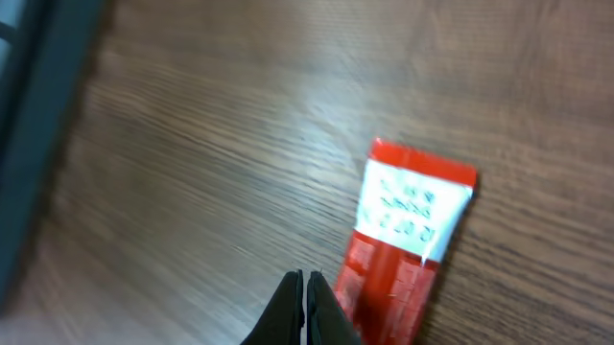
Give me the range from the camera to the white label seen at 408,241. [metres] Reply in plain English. Looking through the camera, the white label seen at 408,241 is about 0.10 m away.
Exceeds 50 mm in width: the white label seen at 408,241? No
